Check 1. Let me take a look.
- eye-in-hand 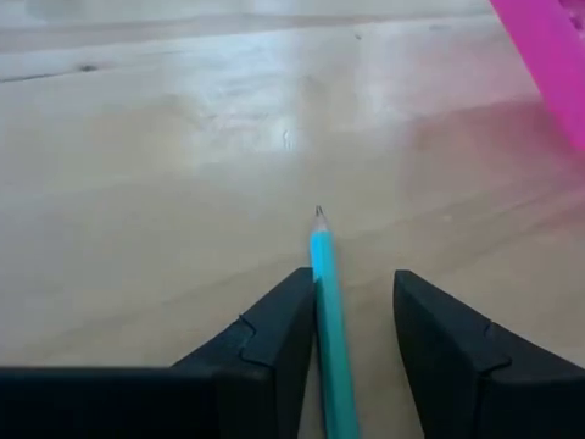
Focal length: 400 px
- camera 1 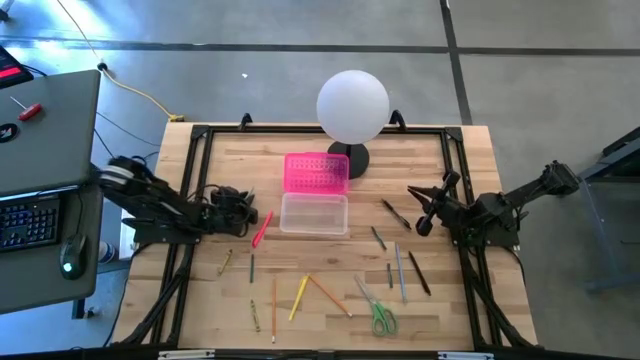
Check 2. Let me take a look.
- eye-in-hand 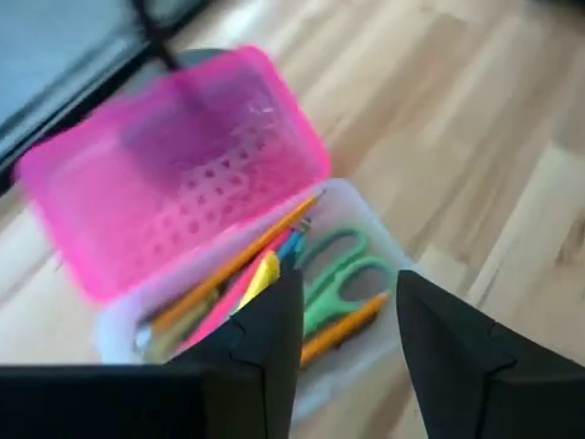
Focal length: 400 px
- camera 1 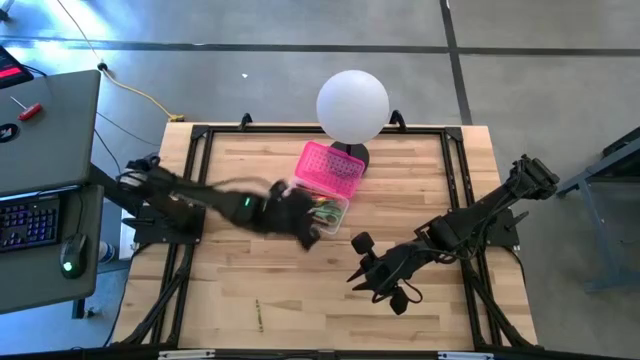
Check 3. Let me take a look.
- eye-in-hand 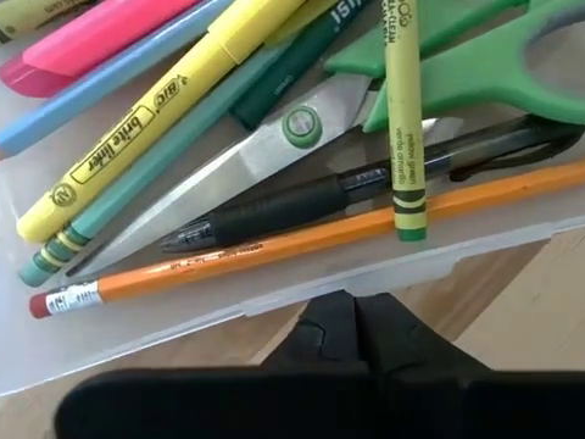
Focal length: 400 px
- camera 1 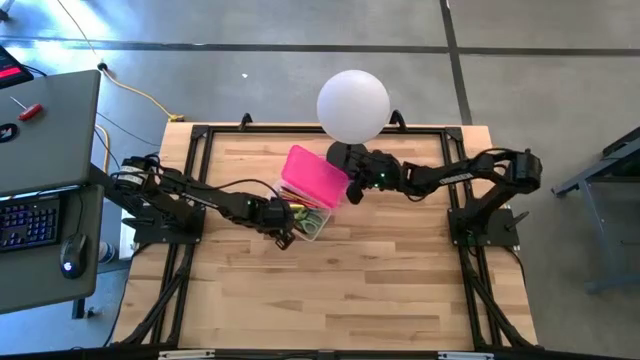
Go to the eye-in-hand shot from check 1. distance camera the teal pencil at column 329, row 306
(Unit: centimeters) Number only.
8.8
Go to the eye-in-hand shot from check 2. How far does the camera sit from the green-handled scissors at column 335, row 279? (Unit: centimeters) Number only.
29.8
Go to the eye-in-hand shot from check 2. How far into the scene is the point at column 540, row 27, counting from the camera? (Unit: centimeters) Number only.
39.7
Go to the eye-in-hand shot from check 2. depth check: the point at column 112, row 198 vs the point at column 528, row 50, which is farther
point at column 528, row 50
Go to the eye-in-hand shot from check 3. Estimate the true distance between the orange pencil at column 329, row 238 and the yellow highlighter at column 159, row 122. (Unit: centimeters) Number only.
5.5
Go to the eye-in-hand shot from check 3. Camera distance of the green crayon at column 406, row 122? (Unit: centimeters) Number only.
9.4
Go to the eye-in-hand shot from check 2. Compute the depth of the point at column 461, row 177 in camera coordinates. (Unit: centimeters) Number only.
33.4
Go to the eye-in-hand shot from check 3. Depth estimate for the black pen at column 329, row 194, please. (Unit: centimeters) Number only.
10.9
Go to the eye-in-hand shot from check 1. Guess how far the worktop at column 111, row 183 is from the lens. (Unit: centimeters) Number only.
11.3
